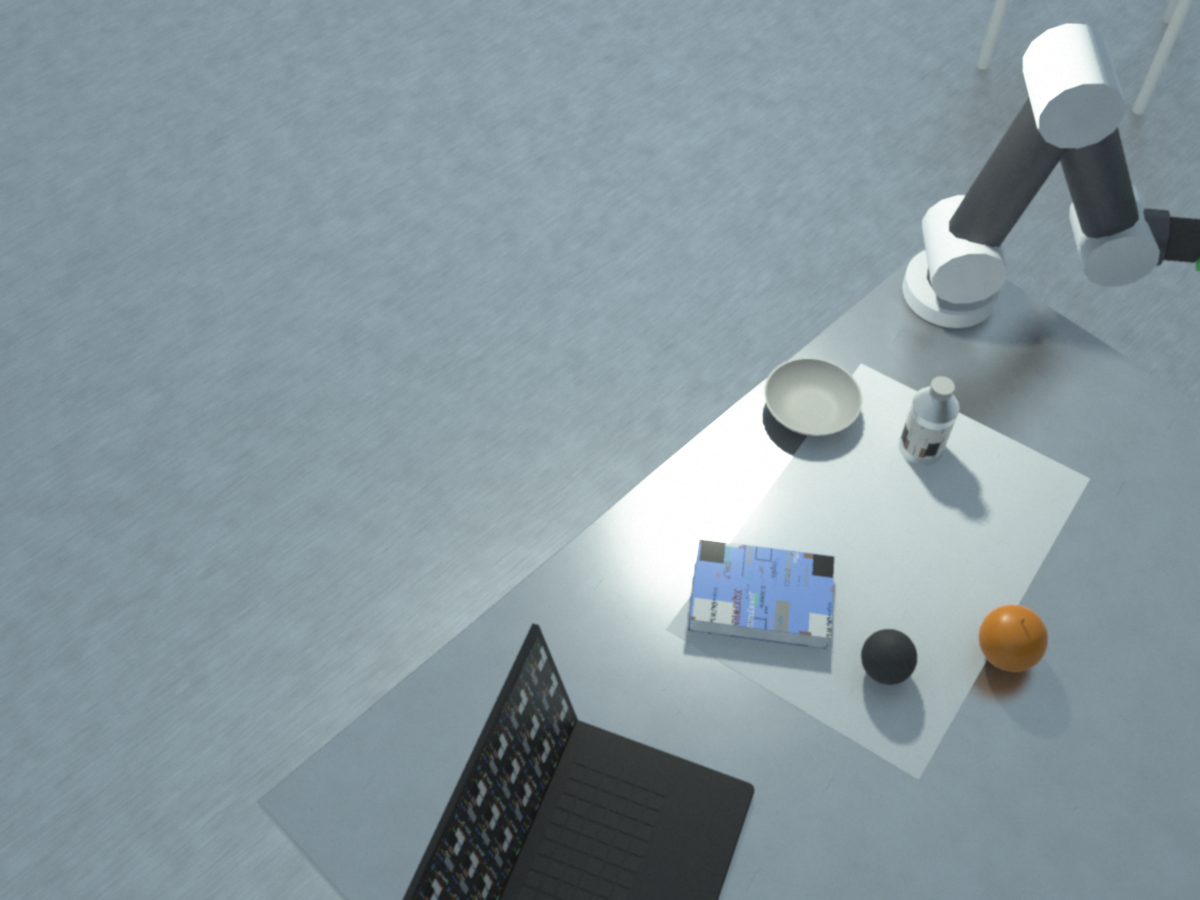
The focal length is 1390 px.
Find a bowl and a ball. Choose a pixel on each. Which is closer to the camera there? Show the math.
Bowl: pixel (813, 396), depth ≈ 195.0 cm
Ball: pixel (889, 656), depth ≈ 164.9 cm
Comparison: 164.9 < 195.0
Answer: ball
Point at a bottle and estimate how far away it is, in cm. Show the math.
Location: (929, 423)
Edges: (908, 413), (952, 428)
Span in the image = √((952 − 908)² + (428 − 413)²) = 46 px
Physical span ≈ 6.0 cm
Depth = focal length × physical span ÷ span in the image = 1390 × 6.0 ÷ 46 = 181.3 cm
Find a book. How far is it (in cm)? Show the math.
Location: (762, 594)
Edges: (693, 584), (831, 602)
Span in the image = √((831 − 693)² + (602 − 584)²) = 139 px
Physical span ≈ 17.2 cm
Depth = focal length × physical span ÷ span in the image = 1390 × 17.2 ÷ 139 = 172.0 cm
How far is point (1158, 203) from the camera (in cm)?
313.2
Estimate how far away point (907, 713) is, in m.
1.68
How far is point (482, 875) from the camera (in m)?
1.46
